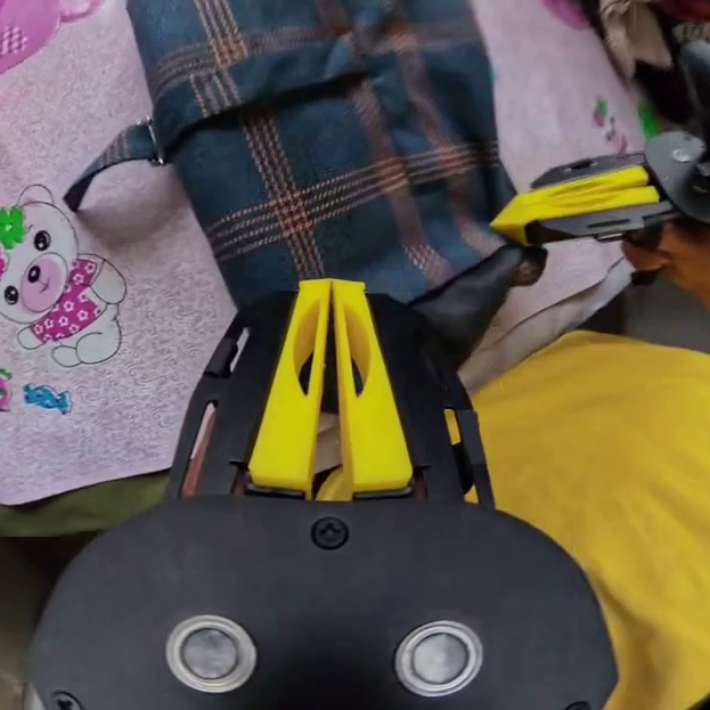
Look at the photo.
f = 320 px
[request] Tell me how far into the scene the buckled strap seen at column 116, row 156 sits, measured from the camera. Round it.
[reply] 17 cm
[request] Report the point-to-point distance between the buckled strap seen at column 116, row 156 and the plaid vest seen at column 316, row 111. Round it.
[reply] 16 cm
[request] Is it more than 30 cm from the camera to the plaid vest seen at column 316, row 111?
[reply] no
[request] Are the camera and the spot at pixel column 88, row 181 separated by more than 8 cm?
[reply] yes
